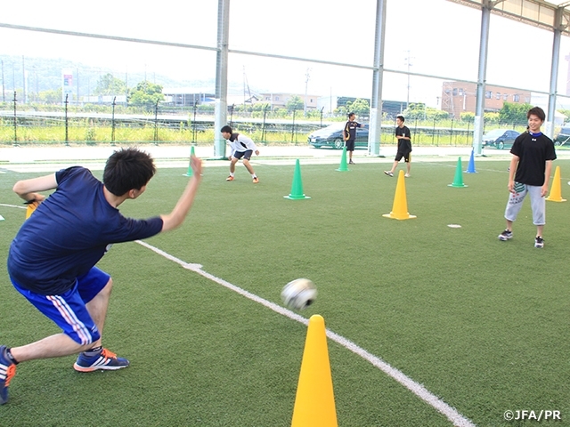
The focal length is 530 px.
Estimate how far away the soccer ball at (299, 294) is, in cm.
410.9
